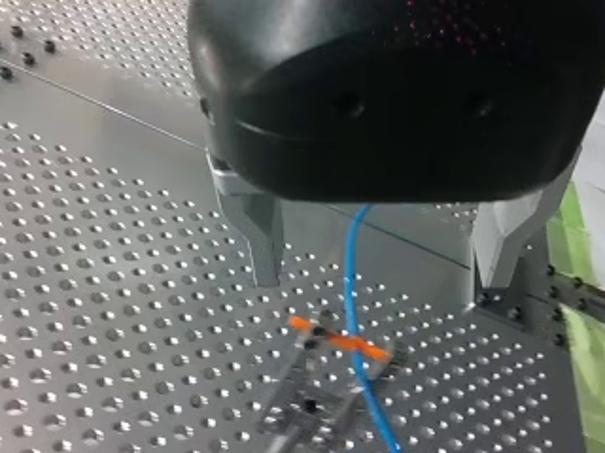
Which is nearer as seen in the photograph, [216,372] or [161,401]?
[161,401]

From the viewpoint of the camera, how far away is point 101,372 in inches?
12.57

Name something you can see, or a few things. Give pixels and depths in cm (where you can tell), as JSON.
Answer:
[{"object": "cable", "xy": [348, 274]}, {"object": "orange-tabbed fork clip", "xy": [339, 340], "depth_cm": 38.9}]

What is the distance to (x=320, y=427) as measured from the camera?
0.336m

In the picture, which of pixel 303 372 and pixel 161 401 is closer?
pixel 161 401

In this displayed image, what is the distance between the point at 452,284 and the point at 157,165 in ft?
0.844

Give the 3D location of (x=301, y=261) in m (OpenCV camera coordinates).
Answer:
(-0.001, 0.026, 0.433)

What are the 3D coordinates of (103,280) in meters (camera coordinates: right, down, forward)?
(-0.123, 0.034, 0.364)

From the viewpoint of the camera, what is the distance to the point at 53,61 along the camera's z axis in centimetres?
51.1

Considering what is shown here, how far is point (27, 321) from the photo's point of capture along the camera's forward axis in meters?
0.327

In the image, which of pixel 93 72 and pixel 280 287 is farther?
pixel 93 72

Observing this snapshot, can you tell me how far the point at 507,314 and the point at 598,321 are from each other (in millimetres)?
106

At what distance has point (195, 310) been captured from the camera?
36.9cm

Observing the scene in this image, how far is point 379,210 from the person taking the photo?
1.686ft

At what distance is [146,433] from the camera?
0.303m

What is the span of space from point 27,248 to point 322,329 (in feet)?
0.629

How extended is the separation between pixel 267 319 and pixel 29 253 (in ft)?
0.496

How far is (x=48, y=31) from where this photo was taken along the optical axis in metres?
0.541
